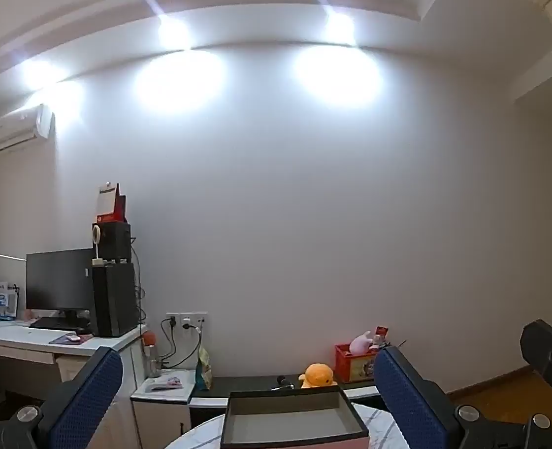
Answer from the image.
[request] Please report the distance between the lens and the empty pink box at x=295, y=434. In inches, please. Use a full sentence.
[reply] The empty pink box at x=295, y=434 has a depth from the camera of 20.7 in.
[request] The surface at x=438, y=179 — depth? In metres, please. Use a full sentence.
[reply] From the viewpoint of this photo, the surface at x=438, y=179 is 1.827 m away.
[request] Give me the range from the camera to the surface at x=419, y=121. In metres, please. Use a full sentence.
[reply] Seen from the camera, the surface at x=419, y=121 lies at a depth of 1.873 m.
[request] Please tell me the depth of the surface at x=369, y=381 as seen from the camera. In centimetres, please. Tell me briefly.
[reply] The depth of the surface at x=369, y=381 is 138.2 cm.
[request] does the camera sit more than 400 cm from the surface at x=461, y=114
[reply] no
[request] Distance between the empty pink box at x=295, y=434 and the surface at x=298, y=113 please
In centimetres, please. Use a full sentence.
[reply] The direct distance between the empty pink box at x=295, y=434 and the surface at x=298, y=113 works out to 170.5 cm.
